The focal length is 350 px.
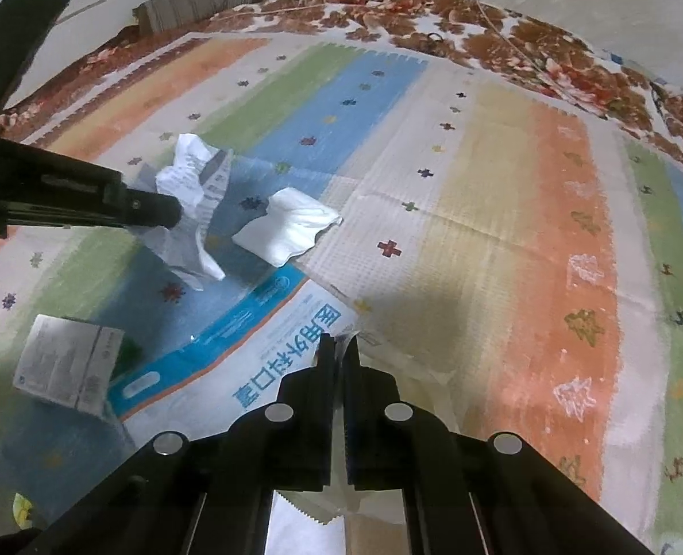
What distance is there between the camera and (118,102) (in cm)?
49.1

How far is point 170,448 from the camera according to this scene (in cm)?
6.4

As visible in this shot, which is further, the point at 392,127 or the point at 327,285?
the point at 392,127

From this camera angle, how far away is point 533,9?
0.62 m

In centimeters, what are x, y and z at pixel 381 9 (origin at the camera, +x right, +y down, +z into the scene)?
(10.9, -68.9, 71.8)

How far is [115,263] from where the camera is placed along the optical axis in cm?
28.4

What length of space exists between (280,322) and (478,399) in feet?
0.50

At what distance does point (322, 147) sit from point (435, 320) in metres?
0.24

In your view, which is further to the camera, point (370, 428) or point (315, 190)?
point (315, 190)

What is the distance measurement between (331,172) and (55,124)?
0.59 metres

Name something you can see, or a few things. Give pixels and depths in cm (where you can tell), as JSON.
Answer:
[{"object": "floral blanket", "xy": [510, 39], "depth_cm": 62.1}, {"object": "clear plastic bag", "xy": [396, 355]}, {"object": "small green-and-white box", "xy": [68, 361], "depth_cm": 19.9}, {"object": "striped mat", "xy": [539, 241], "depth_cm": 30.7}, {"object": "white tissue wad", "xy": [289, 232], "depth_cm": 29.1}, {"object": "blue-and-white package", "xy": [246, 355], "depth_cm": 23.6}]

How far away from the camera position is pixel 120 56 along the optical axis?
2.115 ft

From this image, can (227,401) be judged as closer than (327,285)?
Yes

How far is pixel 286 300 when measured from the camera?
261mm

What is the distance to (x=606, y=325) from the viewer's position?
0.830ft

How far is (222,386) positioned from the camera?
220 millimetres

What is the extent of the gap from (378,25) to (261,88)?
1.316 ft

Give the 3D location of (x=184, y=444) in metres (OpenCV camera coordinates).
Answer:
(-0.034, 0.037, 0.066)
